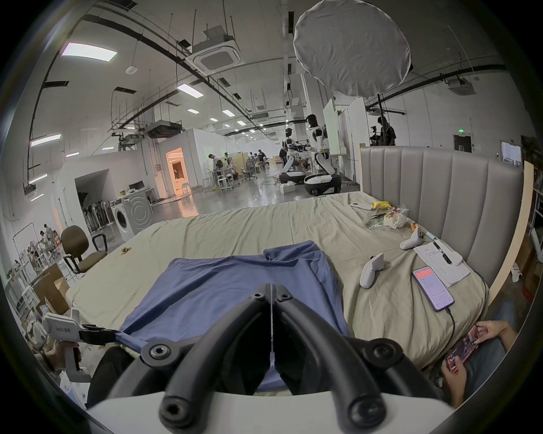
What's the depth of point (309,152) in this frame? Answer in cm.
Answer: Depth: 291.2 centimeters.
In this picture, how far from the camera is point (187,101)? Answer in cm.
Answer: 559.7 centimeters.
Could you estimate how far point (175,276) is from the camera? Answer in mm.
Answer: Point (175,276) sits about 516 millimeters away.
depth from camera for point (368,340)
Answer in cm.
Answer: It's roughly 22.3 centimeters from the lens.
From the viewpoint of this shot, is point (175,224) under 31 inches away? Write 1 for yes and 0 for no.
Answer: 0
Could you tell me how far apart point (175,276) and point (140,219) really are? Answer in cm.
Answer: approx 259.5 centimeters
